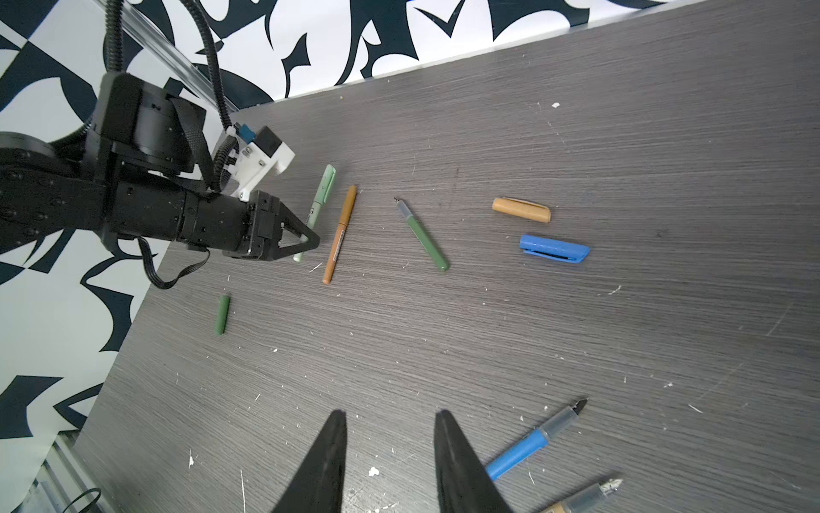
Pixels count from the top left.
- Suppose a laser rangefinder on the camera measures both. Which reflection returns sooner, the blue cap @ (x=548, y=248) or the light green pen cap @ (x=329, y=177)?
- The blue cap
- Which way could the blue cap @ (x=548, y=248) slide in the image and risk hitting the light green pen cap @ (x=329, y=177), right or left?
- Left
- A vertical line starts at the photo's centre and slides sideways. To cross the blue cap @ (x=548, y=248) before reaching a side edge, which way should it slide, left or right?
- Right
